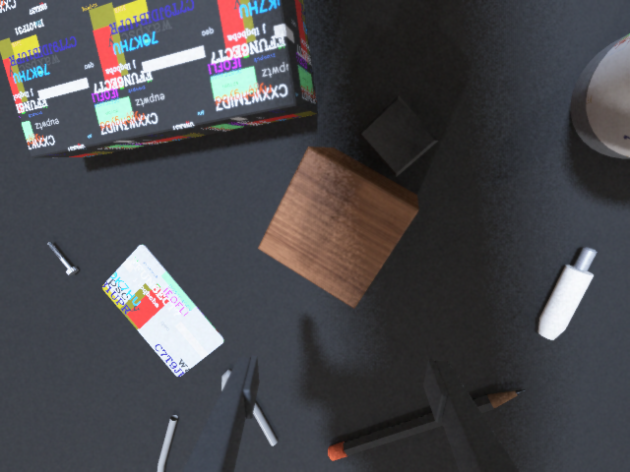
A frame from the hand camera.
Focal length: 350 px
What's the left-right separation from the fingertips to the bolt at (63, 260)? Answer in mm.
192 millimetres left
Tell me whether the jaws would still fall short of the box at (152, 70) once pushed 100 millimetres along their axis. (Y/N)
N
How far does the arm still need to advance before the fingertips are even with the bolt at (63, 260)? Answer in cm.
approximately 12.1 centimetres
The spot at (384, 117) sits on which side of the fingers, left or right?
right
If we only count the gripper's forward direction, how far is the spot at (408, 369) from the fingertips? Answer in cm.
approximately 5.7 centimetres
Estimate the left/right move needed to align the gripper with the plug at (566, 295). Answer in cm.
10.6 centimetres right
